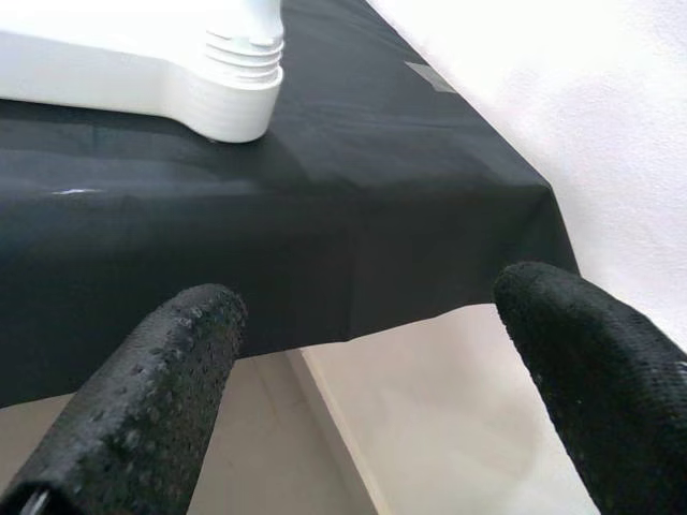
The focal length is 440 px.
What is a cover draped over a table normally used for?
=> Protecting or hiding the table
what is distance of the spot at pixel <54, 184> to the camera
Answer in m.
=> 0.208
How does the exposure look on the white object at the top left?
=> Very bright and washed out
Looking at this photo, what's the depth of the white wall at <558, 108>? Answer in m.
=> 0.420
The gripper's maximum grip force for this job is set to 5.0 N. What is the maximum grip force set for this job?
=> 5.0 N
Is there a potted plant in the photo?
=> No, there is no potted plant in view.
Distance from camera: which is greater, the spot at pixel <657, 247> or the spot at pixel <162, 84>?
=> spot at pixel <657, 247>
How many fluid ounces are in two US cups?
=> 16 fluid ounces
